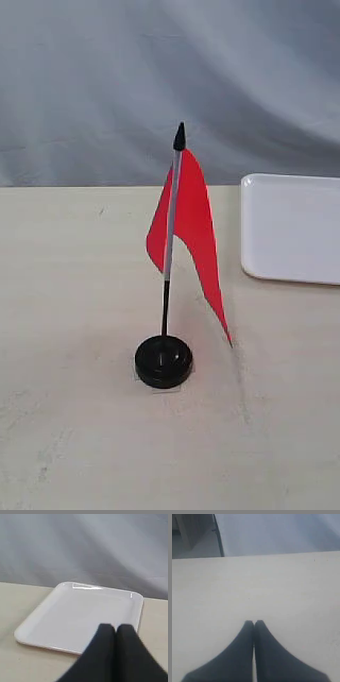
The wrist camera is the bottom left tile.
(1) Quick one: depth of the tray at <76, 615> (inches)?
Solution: The tray at <76, 615> sits about 24.5 in away.
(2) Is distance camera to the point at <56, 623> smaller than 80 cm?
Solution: yep
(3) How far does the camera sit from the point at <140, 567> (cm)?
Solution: That's 129.2 cm.
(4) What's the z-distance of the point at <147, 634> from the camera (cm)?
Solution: It's 58.1 cm away.
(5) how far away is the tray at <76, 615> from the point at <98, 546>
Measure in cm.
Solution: roughly 68.9 cm
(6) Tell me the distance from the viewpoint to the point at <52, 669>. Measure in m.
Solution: The depth is 0.478 m.
